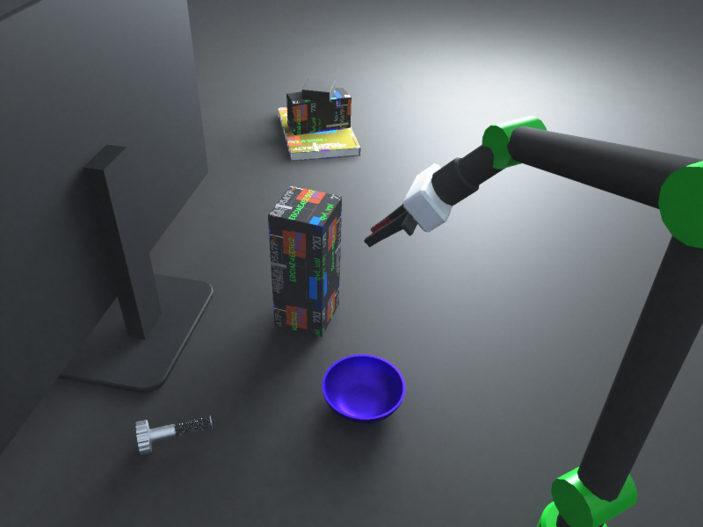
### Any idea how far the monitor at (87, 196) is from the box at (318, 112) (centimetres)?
68.4 cm

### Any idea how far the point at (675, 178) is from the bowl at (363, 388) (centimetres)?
51.3 cm

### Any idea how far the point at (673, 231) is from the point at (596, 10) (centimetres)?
203.8 cm

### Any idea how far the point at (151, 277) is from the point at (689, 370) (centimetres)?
75.5 cm

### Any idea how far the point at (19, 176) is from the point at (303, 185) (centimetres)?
65.4 cm

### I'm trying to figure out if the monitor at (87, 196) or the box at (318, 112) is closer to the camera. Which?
the monitor

